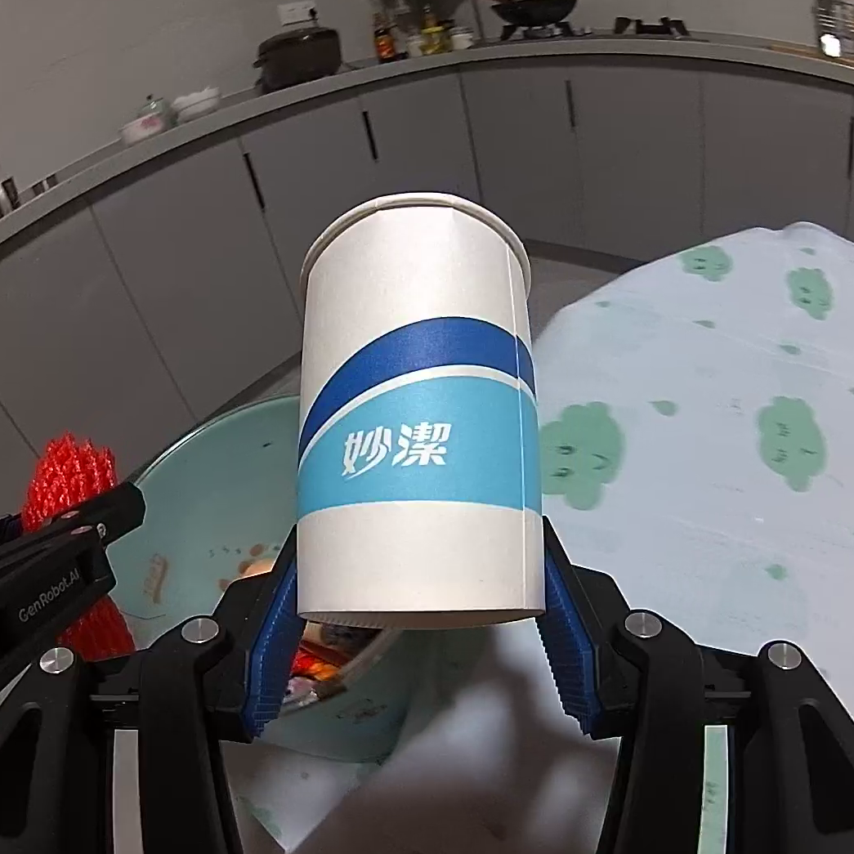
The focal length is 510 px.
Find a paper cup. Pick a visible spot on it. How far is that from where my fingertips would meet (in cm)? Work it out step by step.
Where the fingertips would meet: at (419, 547), depth: about 12.9 cm
Paper cup: at (418, 418), depth: about 9.0 cm
Ahead = object depth - fingertip depth = 9.0 - 12.9 = -3.9 cm
Right of the fingertips: about 0.0 cm
Down from the fingertips: about -3.5 cm
Straight-line distance = sqrt(ahead^2 + right^2 + down^2) = sqrt((-3.9)^2 + 0.0^2 + (-3.5)^2) = 5.2 cm
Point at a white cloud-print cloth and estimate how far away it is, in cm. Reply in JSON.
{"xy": [827, 435], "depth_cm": 20.3}
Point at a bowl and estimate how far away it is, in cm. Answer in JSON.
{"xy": [218, 495], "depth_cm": 35.0}
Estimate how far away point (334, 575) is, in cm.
8.3
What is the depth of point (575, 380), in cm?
26.7
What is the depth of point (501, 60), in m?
1.298
